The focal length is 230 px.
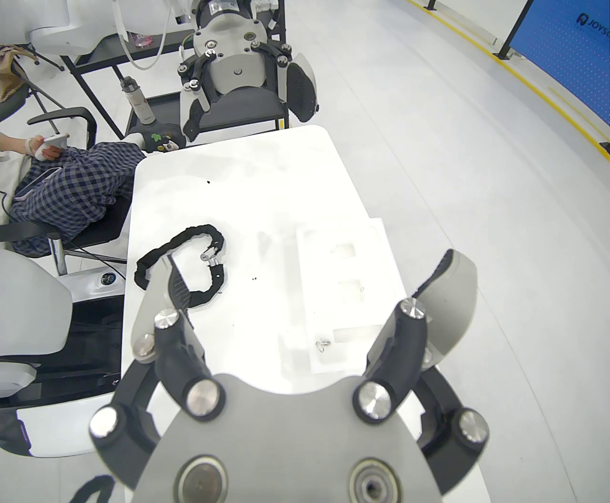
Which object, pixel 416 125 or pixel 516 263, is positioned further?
pixel 416 125

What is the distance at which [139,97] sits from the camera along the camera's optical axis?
101.2 centimetres

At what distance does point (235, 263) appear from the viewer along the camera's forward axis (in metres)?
0.520

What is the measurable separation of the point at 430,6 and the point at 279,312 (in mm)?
4241

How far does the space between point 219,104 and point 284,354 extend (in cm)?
123.9

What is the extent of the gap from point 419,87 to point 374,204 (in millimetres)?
1343

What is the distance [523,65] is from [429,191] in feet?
7.418

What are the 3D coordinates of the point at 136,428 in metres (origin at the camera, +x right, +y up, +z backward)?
(-0.047, -0.055, -0.063)

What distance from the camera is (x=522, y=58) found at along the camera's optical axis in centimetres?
204.7

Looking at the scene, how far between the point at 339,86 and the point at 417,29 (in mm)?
1636

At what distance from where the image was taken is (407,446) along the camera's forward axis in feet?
0.160

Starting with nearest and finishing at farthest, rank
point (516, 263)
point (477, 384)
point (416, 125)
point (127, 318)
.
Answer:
1. point (127, 318)
2. point (477, 384)
3. point (516, 263)
4. point (416, 125)

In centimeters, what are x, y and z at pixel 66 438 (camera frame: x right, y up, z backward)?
(-65.4, -56.2, -56.5)

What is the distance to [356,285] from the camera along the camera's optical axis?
0.462 m

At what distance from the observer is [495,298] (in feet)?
3.424

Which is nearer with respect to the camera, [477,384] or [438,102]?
[477,384]

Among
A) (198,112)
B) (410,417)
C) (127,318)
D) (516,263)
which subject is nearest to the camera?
(198,112)

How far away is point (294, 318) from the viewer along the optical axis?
0.464m

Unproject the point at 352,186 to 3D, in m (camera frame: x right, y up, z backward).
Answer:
(0.151, 0.151, -0.606)

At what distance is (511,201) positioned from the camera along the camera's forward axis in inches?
50.92

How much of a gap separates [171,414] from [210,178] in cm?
54.9

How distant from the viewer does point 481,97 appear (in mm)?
1761

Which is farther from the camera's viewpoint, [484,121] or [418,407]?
[484,121]
